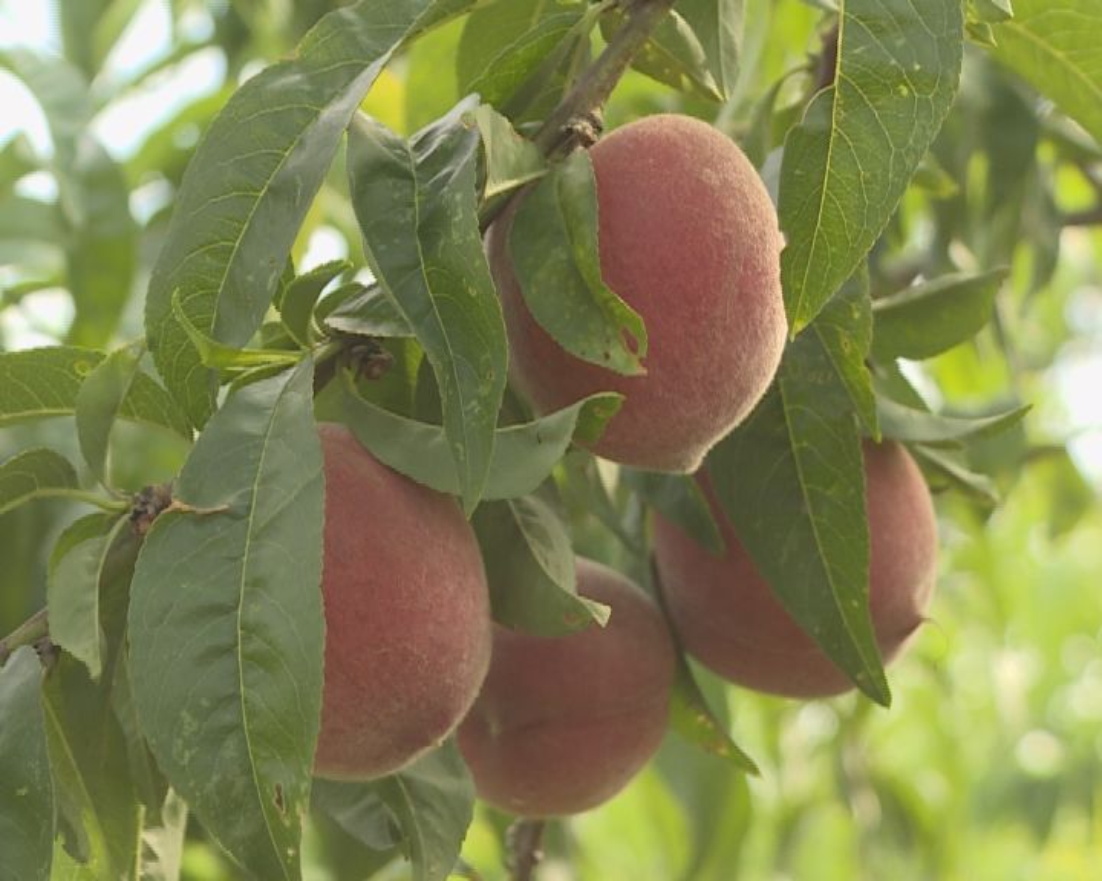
How wide does the hand have to open to take the ripe peach at column 677, row 289 in inches? Round it.
Answer:
Roughly 3 in
Depth estimate for the green leaf at column 436, row 273, please. Give it in inches. Round it.
Answer:
Roughly 20 in
How far is the ripe peach at column 677, row 289 from where the picture was taken in inches? Round it.
Answer:
Roughly 22 in
